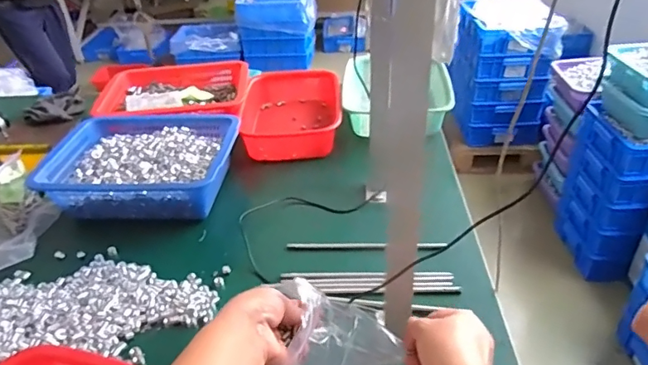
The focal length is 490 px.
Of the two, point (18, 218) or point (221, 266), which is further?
point (18, 218)

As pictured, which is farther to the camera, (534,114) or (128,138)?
(534,114)

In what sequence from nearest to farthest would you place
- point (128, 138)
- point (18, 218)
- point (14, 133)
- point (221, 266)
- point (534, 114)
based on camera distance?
1. point (221, 266)
2. point (18, 218)
3. point (128, 138)
4. point (14, 133)
5. point (534, 114)

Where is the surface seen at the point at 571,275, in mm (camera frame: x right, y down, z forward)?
(1104, 416, 2166)

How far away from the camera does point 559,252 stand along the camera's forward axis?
227.5 cm

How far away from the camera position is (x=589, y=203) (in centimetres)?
165.6

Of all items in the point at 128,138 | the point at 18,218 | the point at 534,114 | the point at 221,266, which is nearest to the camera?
the point at 221,266

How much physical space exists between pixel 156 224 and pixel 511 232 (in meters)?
2.042

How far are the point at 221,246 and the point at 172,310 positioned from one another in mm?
136

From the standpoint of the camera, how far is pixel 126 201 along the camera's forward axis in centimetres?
78.6

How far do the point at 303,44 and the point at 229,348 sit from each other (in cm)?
266.1

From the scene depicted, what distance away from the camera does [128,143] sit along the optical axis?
903 millimetres

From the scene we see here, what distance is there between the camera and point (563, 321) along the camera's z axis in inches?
77.89

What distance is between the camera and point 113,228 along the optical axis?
86.0 cm

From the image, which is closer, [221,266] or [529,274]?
[221,266]

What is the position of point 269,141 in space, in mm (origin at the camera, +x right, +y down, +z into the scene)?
(-107, -81, 952)

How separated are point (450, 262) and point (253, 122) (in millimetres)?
561

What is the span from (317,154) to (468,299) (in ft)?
1.420

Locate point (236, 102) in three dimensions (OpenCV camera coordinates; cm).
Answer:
(-18.4, -16.9, 102.4)

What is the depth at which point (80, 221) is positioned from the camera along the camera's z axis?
0.857 m

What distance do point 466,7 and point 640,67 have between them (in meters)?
0.865

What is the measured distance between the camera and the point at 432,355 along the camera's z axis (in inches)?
16.59

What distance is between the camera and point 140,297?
675mm
